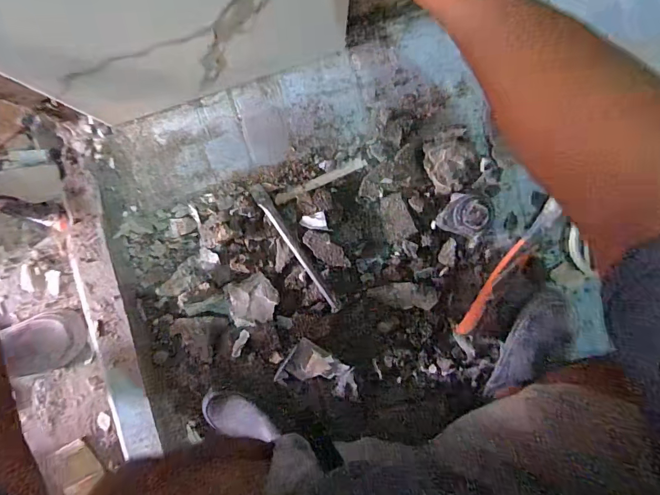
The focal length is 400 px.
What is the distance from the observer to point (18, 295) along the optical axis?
0.761 metres

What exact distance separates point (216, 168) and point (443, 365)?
50.6 centimetres

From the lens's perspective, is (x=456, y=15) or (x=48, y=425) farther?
(x=48, y=425)

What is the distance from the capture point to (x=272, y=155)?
2.139ft

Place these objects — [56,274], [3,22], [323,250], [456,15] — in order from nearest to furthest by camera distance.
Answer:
[456,15], [3,22], [323,250], [56,274]

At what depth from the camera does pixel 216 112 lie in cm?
64.5

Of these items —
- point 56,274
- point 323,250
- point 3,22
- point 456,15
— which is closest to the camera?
point 456,15

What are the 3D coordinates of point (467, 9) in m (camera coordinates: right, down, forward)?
(0.096, -0.168, 0.293)

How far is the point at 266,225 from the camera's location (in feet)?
2.145

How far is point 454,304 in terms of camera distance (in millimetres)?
683

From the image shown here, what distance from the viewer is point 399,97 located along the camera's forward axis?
652 mm

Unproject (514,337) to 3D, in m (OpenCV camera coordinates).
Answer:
(0.287, 0.141, 0.656)

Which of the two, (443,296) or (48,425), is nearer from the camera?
(443,296)

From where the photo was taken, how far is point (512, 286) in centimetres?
67.3

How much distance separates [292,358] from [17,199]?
0.579 meters

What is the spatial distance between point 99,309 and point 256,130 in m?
0.389

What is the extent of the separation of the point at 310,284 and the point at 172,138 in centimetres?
33.4

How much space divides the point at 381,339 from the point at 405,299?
7.9 centimetres

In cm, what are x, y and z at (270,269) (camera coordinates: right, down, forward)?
(-10.0, 3.7, 66.3)

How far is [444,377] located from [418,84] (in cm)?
48.2

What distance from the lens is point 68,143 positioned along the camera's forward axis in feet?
2.139

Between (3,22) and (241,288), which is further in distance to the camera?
(241,288)

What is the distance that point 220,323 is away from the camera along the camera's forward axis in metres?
0.661
